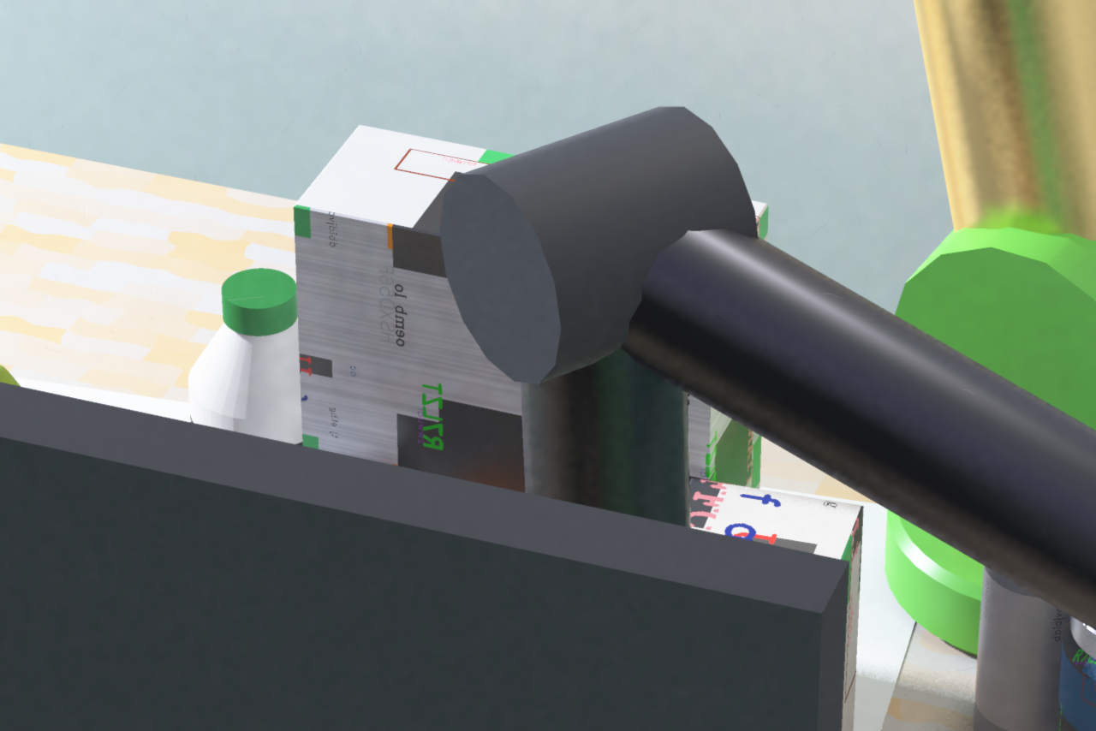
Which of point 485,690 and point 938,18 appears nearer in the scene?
point 485,690

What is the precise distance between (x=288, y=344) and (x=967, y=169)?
0.278 metres

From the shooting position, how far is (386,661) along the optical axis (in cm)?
99.1

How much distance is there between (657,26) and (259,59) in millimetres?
218

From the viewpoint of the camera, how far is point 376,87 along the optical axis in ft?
7.245

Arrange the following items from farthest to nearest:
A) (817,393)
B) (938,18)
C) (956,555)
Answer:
(956,555) > (938,18) > (817,393)

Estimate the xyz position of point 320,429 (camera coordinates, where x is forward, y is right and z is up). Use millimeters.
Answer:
(1728, -89, -25)

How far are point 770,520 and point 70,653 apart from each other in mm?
652

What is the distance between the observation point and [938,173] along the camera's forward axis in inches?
83.44

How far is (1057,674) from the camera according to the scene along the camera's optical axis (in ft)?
5.611

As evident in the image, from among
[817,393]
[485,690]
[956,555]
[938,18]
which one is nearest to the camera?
[485,690]

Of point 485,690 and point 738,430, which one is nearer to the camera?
point 485,690

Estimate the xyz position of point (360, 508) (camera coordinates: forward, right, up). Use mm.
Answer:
(973, -41, -31)

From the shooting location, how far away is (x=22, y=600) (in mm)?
1021

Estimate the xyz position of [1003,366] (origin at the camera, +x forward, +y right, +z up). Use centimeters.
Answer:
(172.2, 17.7, -0.1)

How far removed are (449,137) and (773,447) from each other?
36.0 cm

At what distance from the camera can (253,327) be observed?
175.3 centimetres

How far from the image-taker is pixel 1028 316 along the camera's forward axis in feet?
5.588

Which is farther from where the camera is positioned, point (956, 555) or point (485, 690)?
point (956, 555)

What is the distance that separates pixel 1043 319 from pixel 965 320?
34 millimetres

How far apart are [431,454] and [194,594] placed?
28.15 inches

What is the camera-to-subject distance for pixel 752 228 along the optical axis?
1419mm

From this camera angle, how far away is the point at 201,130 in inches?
89.01
